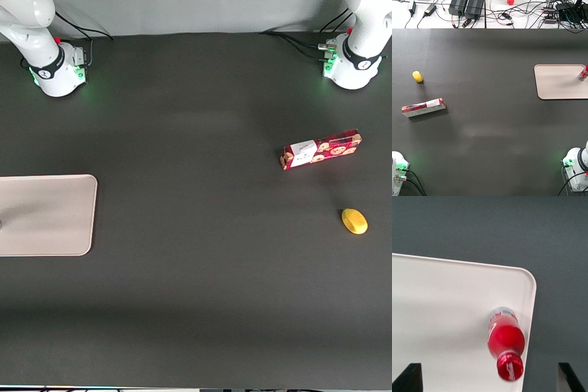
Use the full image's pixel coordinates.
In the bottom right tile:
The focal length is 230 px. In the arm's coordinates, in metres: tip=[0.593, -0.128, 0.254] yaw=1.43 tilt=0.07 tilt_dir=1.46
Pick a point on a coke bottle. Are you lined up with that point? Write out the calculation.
Coke bottle: pixel (506, 341)
Going straight down, the gripper lands at: (487, 299)
Offset right in the picture ≈ 0.023 m
Offset up in the picture ≈ -0.028 m
Picture right, in the arm's axes = (cos(yaw), sin(yaw)) = (cos(1.43), sin(1.43)) = (0.140, 0.990)
Picture up, in the arm's axes = (-sin(yaw), cos(yaw)) = (-0.990, 0.140)
Move = offset right × picture right + offset up × picture up = 0.023 × (0.140, 0.990) + (-0.028) × (-0.990, 0.140) = (0.031, 0.019) m
New position = tip + move = (0.593, -0.128) + (0.031, 0.019) = (0.624, -0.109) m
Length of the move = √(0.031² + 0.019²) = 0.036 m
Lined up (within 0.02 m)? 0.036 ≥ 0.02, so no
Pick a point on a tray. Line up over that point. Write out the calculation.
Tray: pixel (398, 323)
Going straight down, the gripper lands at: (487, 299)
Offset right in the picture ≈ -0.160 m
Offset up in the picture ≈ -0.039 m
Picture right, in the arm's axes = (cos(yaw), sin(yaw)) = (cos(1.43), sin(1.43)) = (0.140, 0.990)
Picture up, in the arm's axes = (-sin(yaw), cos(yaw)) = (-0.990, 0.140)
Move = offset right × picture right + offset up × picture up = -0.160 × (0.140, 0.990) + (-0.039) × (-0.990, 0.140) = (0.016, -0.164) m
New position = tip + move = (0.593, -0.128) + (0.016, -0.164) = (0.609, -0.292) m
Length of the move = √(0.016² + (-0.164)²) = 0.165 m
Lined up already (within 0.02 m)? 0.165 ≥ 0.02, so no
